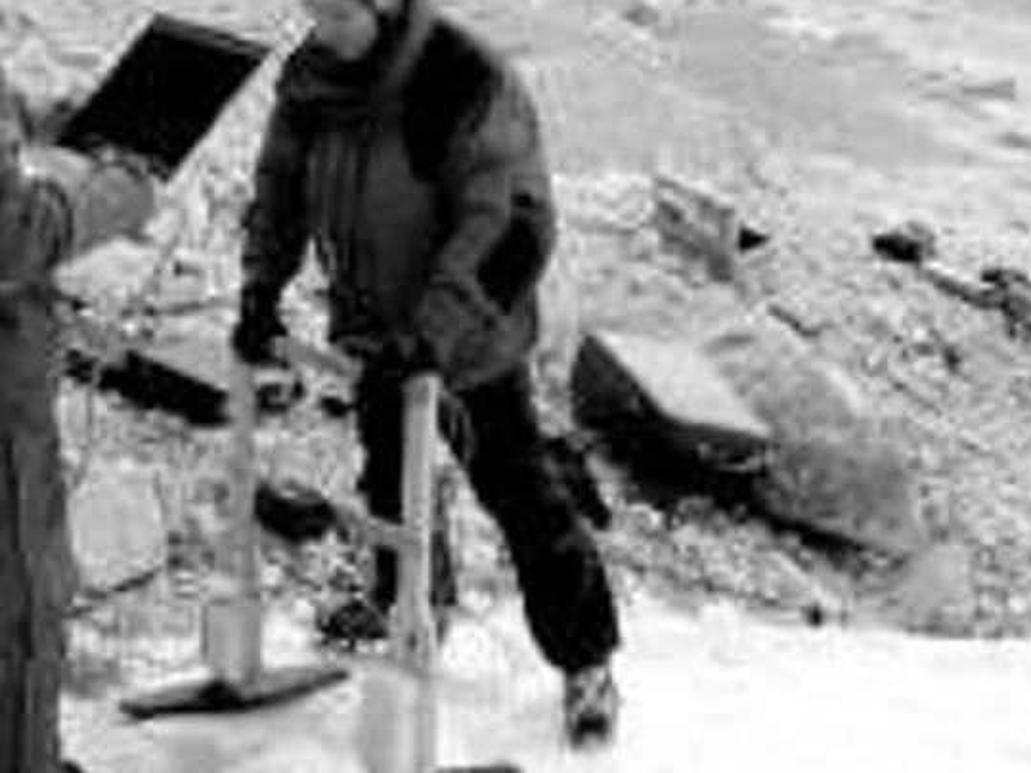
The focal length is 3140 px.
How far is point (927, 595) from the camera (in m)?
9.672
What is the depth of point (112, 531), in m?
8.125
